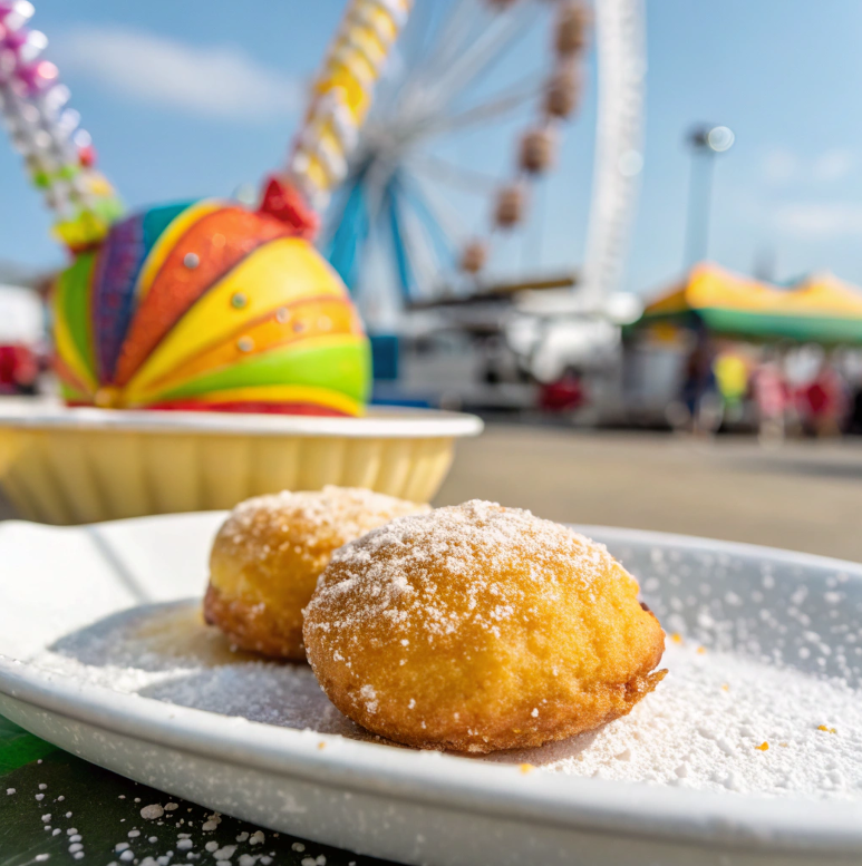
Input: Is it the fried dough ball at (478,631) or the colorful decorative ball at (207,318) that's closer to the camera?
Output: It's the fried dough ball.
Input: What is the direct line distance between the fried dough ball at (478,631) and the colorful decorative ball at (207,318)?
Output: Roughly 18.6 centimeters in a straight line.
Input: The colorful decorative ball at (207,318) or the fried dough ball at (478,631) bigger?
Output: The colorful decorative ball is larger.
